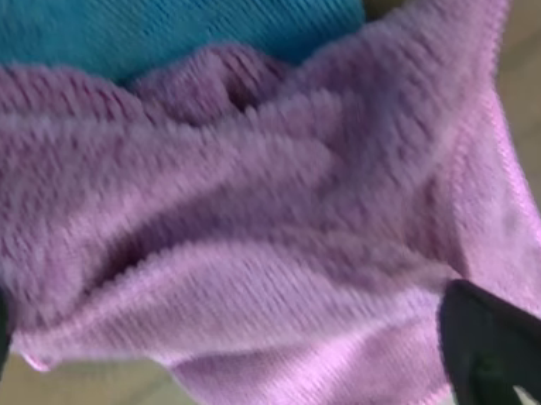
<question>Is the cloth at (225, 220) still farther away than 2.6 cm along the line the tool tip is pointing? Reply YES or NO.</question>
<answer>NO</answer>
